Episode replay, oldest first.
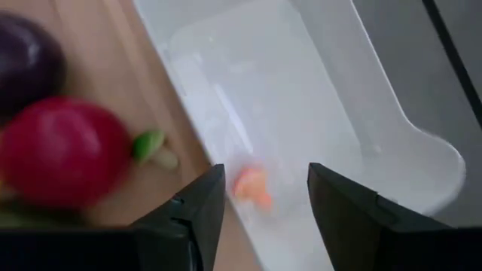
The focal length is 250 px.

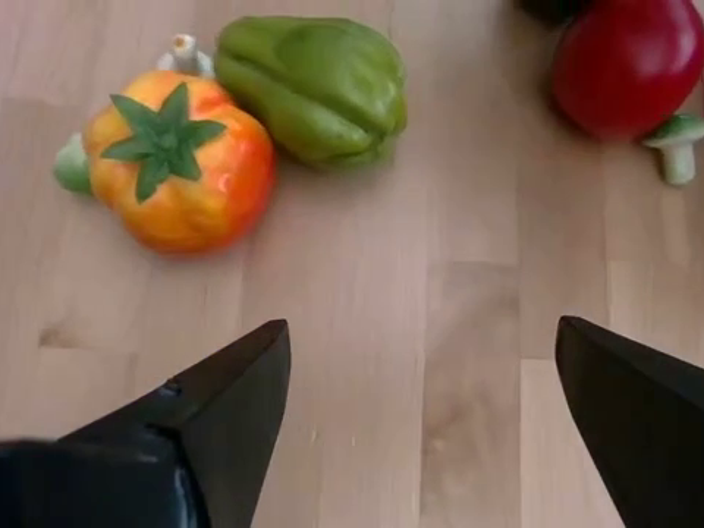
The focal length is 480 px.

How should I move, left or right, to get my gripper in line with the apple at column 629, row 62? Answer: Right.
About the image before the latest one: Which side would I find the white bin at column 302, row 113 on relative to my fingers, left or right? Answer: Right.
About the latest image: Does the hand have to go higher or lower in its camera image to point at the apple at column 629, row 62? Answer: Up.
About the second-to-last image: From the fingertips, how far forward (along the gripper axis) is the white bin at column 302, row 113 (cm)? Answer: Roughly 11.6 cm.
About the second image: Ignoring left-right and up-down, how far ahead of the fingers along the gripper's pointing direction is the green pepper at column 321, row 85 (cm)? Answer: Roughly 12.7 cm.
